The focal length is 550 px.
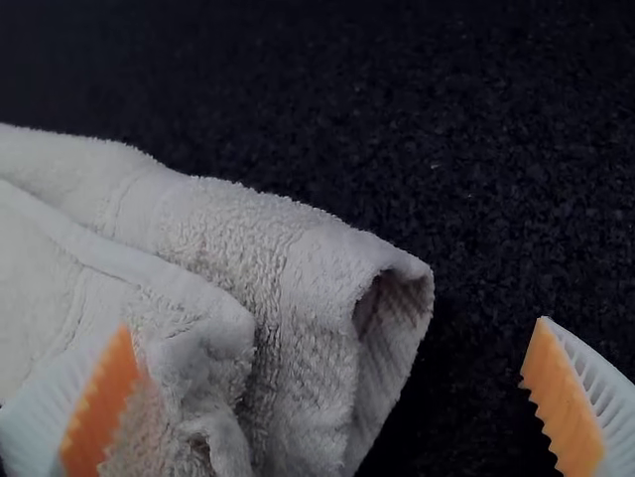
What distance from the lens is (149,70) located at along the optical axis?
20.0 centimetres

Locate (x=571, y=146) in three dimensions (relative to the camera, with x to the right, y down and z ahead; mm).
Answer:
(62, -25, 122)

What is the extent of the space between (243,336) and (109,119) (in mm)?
130

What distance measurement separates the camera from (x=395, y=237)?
13.3 cm

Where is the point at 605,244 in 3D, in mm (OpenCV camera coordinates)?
(65, -1, 111)

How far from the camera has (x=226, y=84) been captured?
0.18 metres

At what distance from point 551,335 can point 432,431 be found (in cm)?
3.4

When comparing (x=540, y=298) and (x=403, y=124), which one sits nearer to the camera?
(x=540, y=298)

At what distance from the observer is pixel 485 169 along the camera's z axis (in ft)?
0.43

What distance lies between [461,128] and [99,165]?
117 mm

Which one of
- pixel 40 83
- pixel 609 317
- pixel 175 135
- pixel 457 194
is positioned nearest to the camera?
pixel 609 317

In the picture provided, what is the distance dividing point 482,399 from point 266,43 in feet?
0.44

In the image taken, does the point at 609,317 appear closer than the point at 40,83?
Yes

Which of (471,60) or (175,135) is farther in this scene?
(175,135)

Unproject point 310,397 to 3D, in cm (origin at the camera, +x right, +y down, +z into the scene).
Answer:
(-0.3, 2.9, 10.4)

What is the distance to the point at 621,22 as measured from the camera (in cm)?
12.7

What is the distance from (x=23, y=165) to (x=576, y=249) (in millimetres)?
204

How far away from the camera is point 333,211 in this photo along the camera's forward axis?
0.468 ft

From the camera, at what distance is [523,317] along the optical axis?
0.11m

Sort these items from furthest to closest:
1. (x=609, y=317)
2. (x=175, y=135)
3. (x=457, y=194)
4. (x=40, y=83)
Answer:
(x=40, y=83) > (x=175, y=135) > (x=457, y=194) > (x=609, y=317)

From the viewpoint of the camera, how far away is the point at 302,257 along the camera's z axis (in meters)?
0.10

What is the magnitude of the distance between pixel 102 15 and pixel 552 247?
24.2 cm

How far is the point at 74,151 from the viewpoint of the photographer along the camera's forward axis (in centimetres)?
18.3
